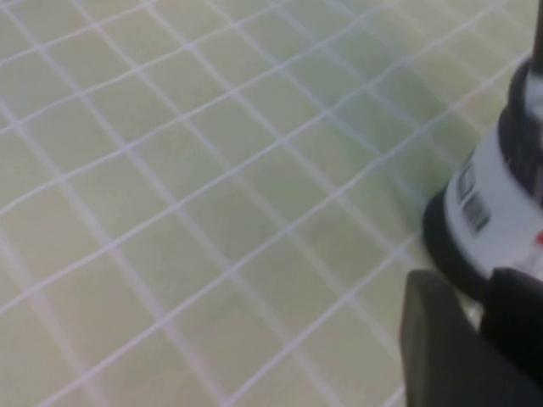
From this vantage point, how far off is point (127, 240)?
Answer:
Around 10.6 inches
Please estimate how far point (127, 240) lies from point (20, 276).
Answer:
Around 2.1 inches
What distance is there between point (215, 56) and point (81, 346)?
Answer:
Around 8.3 inches
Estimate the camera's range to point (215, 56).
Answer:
Around 13.9 inches
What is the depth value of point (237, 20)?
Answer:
Around 14.8 inches
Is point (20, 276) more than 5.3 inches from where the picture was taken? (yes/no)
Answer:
Yes
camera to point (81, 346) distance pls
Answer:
Around 9.3 inches
